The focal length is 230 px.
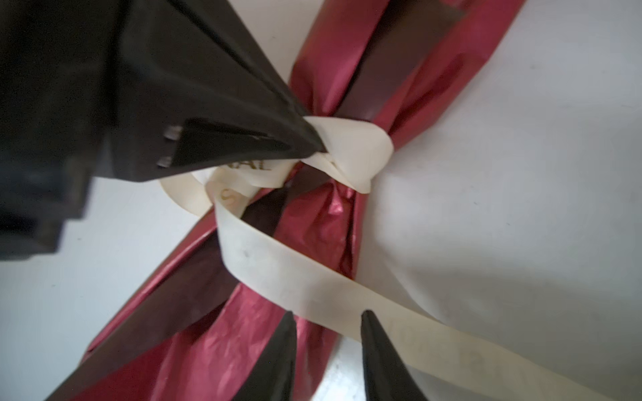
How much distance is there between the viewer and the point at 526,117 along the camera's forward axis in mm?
142

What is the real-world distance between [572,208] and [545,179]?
1.9 centimetres

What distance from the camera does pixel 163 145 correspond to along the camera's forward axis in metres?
0.077

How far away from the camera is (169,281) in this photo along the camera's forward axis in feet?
0.381

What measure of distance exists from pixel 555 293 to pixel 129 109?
0.640 feet

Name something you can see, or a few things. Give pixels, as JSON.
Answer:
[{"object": "loose ribbon strand", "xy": [312, 277]}, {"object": "shiny red wrap", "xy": [333, 83]}, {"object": "cream printed ribbon", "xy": [351, 146]}]

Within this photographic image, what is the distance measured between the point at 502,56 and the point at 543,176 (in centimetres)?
8.4

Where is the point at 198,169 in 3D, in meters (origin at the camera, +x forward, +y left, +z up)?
(0.097, 0.056, 0.011)

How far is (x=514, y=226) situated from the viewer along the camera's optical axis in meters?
0.129

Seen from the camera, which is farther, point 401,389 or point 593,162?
point 593,162

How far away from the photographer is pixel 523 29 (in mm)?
157

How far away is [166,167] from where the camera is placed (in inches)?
3.45

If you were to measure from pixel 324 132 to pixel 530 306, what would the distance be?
5.41 inches

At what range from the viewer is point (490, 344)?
0.390ft

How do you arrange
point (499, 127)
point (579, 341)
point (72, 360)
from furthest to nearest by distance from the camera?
1. point (72, 360)
2. point (499, 127)
3. point (579, 341)

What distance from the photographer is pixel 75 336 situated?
0.193m

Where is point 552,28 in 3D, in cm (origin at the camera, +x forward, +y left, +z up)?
(15.3, -15.3, 10.7)

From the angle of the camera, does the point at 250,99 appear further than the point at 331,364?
No
